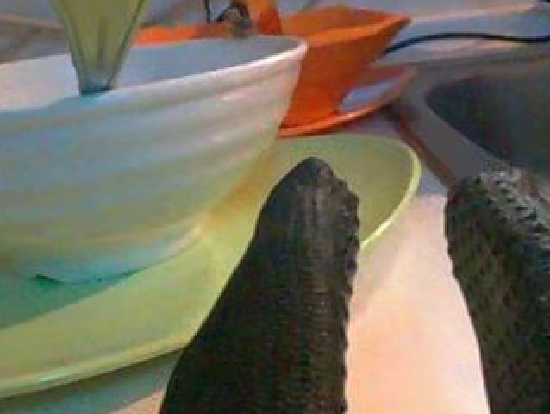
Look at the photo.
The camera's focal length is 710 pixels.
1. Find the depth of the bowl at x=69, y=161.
That's 190 mm.
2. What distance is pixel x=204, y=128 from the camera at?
It's about 205 mm away.
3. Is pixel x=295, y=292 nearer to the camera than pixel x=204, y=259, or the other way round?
Pixel x=295, y=292, I think.
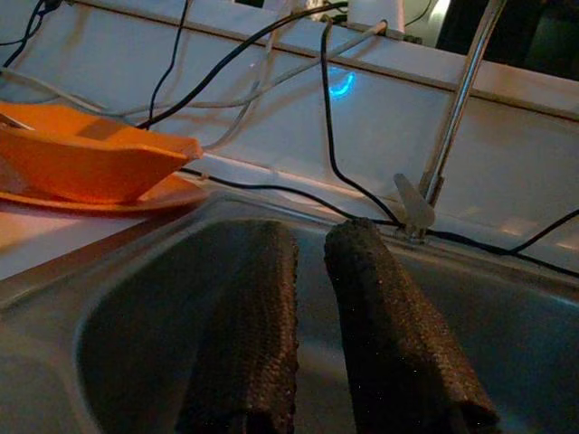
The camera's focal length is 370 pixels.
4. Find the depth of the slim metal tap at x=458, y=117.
That's 416 mm.
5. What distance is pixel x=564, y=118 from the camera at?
It's about 443 mm away.
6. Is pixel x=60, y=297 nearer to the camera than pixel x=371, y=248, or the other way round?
Pixel x=371, y=248, I think.
